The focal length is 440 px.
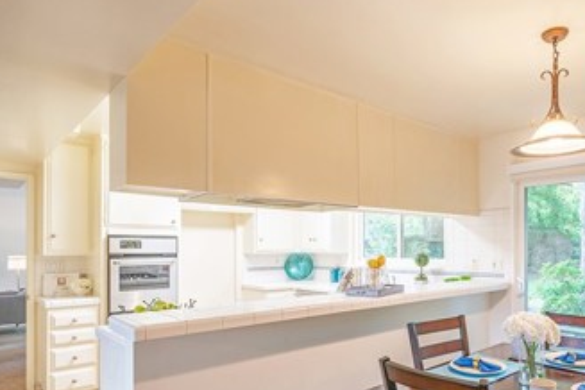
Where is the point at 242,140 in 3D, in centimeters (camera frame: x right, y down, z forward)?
(-24, -28, 257)

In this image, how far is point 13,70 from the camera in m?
2.36

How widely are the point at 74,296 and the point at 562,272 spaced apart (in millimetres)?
4526

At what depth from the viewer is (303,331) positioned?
100 inches

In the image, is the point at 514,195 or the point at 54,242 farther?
the point at 54,242

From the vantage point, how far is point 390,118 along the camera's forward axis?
334 cm

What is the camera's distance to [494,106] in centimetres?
309

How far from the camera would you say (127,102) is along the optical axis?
7.50 ft

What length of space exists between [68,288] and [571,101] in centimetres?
479

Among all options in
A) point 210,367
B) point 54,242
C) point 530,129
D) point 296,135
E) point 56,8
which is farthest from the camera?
point 54,242

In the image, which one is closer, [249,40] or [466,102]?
[249,40]

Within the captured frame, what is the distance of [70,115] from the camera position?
3.07 metres

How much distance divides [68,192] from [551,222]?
4.42 metres

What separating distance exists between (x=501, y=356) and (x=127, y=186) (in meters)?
2.09

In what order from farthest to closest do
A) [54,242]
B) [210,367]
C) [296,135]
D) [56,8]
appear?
[54,242] → [296,135] → [210,367] → [56,8]

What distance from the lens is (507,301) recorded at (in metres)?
3.51

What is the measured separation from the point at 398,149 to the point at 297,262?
2.51 meters

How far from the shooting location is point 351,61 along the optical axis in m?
2.52

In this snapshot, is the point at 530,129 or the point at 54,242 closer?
the point at 530,129

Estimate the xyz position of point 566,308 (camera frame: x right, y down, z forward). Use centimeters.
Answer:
(227, 93, 314)

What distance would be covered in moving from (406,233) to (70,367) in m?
3.33

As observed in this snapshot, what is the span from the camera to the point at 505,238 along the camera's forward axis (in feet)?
11.9

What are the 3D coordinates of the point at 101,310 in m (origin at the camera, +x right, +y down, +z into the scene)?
(-1.65, 1.08, 4.30)
